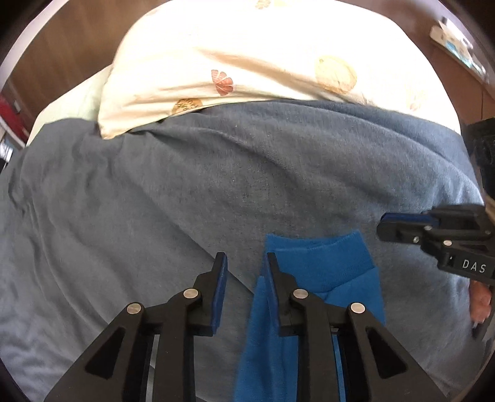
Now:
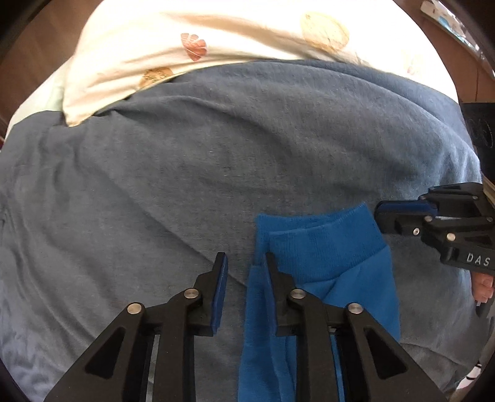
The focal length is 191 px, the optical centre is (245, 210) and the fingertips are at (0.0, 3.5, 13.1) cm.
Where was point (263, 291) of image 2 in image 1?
[266, 297]
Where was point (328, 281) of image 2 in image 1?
[322, 293]
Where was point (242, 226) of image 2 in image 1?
[254, 243]
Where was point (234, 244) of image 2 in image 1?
[246, 257]
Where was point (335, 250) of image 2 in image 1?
[330, 268]
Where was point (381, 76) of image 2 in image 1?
[384, 115]
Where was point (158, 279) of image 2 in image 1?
[180, 281]
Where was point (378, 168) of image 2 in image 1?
[373, 201]
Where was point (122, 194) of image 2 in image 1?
[153, 206]
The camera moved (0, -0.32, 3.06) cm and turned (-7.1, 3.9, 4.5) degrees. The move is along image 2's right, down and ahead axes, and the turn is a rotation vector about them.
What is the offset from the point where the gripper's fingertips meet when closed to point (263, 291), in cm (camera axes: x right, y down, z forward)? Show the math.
In image 1: (266, 297)
Lens distortion: too large to triangulate
Depth ≈ 11.6 cm
Right of the camera ≈ 1.2 cm
Down from the camera ≈ 5.3 cm
Offset = (right, down, depth) - fingertips = (1.2, 5.3, 11.6) - (0.0, 3.5, 13.1) = (1.2, 1.8, -1.5) cm
Is that point where the fingertips would close? maybe
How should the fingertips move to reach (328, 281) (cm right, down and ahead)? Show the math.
In image 1: (322, 293)
Lens distortion: too large to triangulate
Depth ≈ 11.1 cm
Right of the camera ≈ 5.4 cm
Down from the camera ≈ 4.6 cm
Offset = (right, down, depth) - fingertips = (5.4, 4.6, 11.1) - (0.0, 3.5, 13.1) = (5.4, 1.1, -2.0) cm
Is that point where the fingertips would close? no
